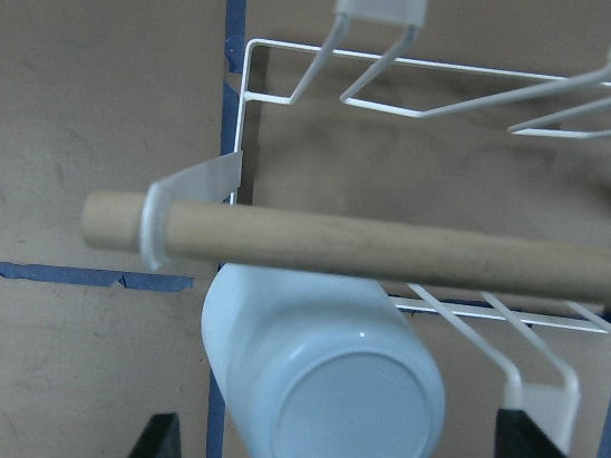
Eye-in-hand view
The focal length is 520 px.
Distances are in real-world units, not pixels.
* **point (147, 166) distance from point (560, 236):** 23.1 centimeters
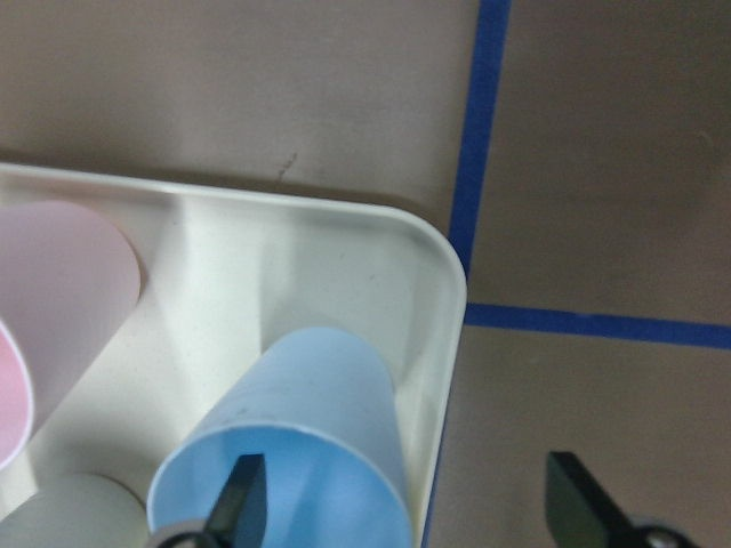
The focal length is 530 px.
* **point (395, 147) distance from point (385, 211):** 2.4 centimeters
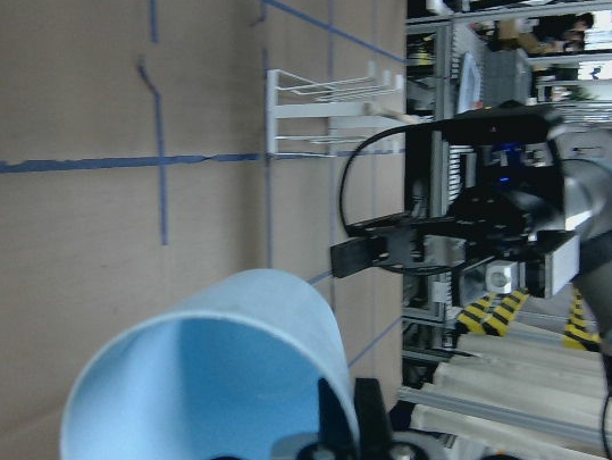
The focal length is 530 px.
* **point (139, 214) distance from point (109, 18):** 16.5 centimeters
